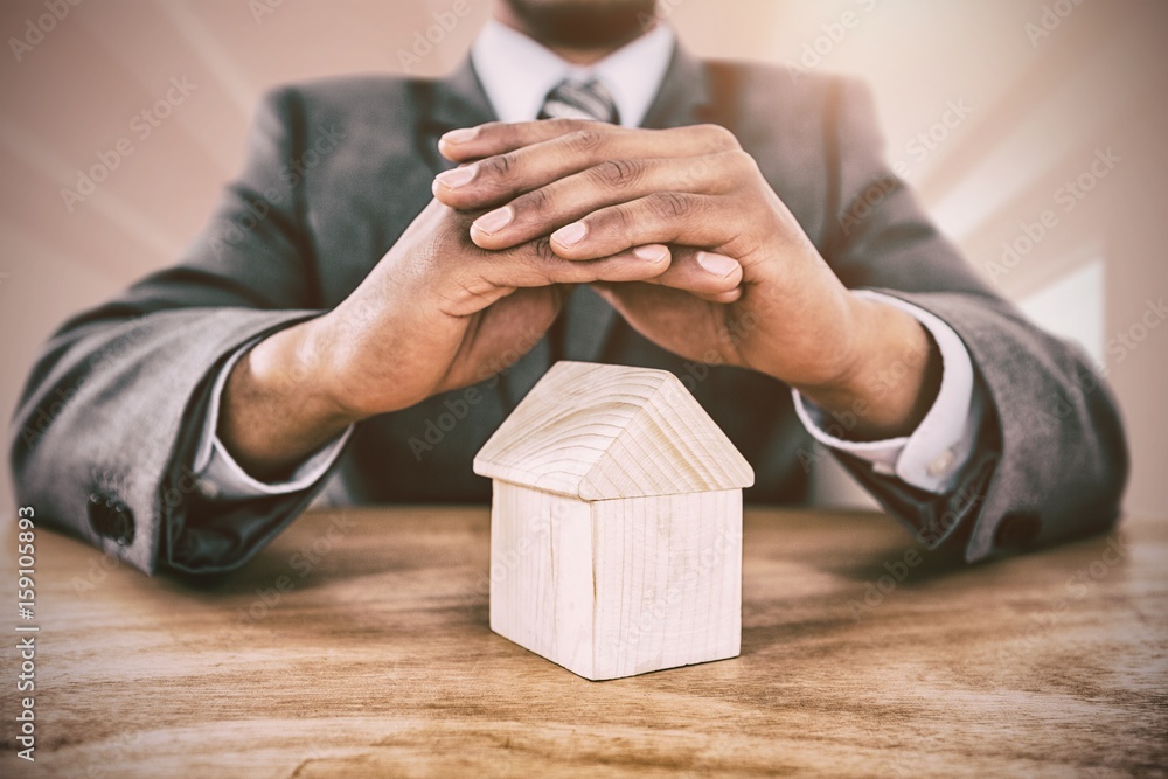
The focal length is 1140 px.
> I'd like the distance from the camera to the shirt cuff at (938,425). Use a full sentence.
The picture puts the shirt cuff at (938,425) at a depth of 0.531 meters.
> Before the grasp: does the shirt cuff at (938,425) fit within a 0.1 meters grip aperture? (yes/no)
Yes
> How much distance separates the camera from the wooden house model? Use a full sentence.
The wooden house model sits 0.386 meters from the camera.
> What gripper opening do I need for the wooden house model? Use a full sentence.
Width-wise, the wooden house model comes in at 0.089 meters.
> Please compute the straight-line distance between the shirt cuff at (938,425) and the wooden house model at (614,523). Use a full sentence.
The distance separating the shirt cuff at (938,425) and the wooden house model at (614,523) is roughly 0.214 meters.
